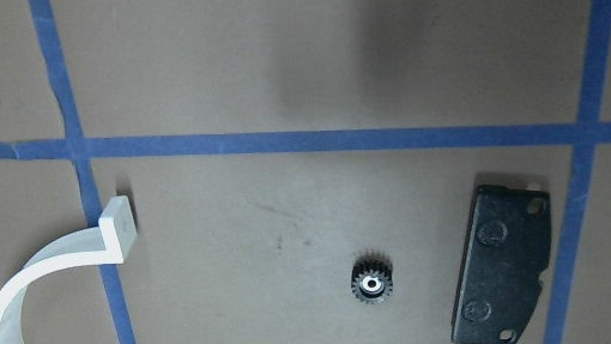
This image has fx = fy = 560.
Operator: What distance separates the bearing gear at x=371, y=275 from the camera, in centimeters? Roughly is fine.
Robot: 28 centimeters.
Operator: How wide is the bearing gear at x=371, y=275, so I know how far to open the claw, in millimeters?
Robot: 21 millimeters.
